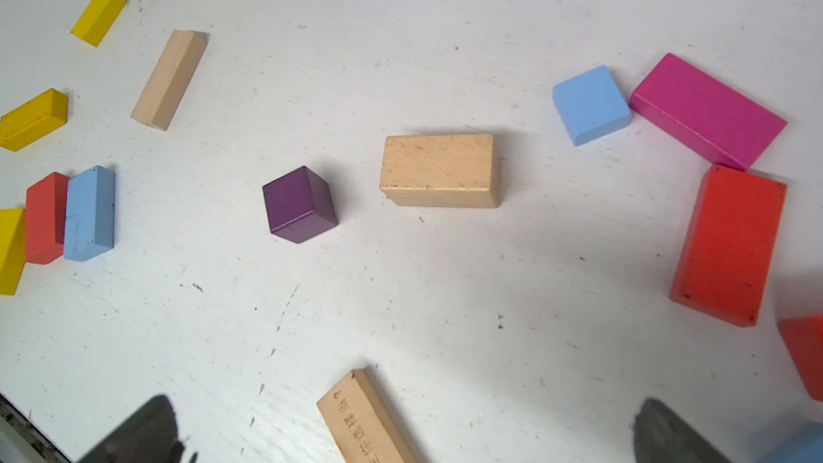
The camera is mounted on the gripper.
If the arm drove the camera straight at either of the pink wooden brick at column 691, row 106 or the light-blue brick at column 90, row 190 at the same speed, which would leave more time to stop before impact?
A. the pink wooden brick
B. the light-blue brick
-> B. the light-blue brick
If this image were rotated 180 degrees, which side of the blue cube at column 592, row 106 would the gripper be on, left or right?
A. left
B. right
-> B. right
In a NumPy image array indexed as img[row, col] with row 0 at the top, is the row index of the light-blue brick at column 90, row 190 larger than that of the pink wooden brick at column 691, row 106?
A. no
B. yes
-> B. yes
After a quarter turn counterclockwise, is the pink wooden brick at column 691, row 106 above or below the light-blue brick at column 90, row 190?
A. above
B. below
-> A. above
After swapping the positions of the blue cube at column 592, row 106 and the light-blue brick at column 90, row 190 in an editor, which side of the light-blue brick at column 90, row 190 is the blue cube at column 592, row 106 on, left or right?
A. right
B. left
-> B. left
With one ping from a sonar on the camera, would it pick up the echo off the pink wooden brick at column 691, row 106 before the one off the light-blue brick at column 90, row 190?
A. no
B. yes
-> B. yes
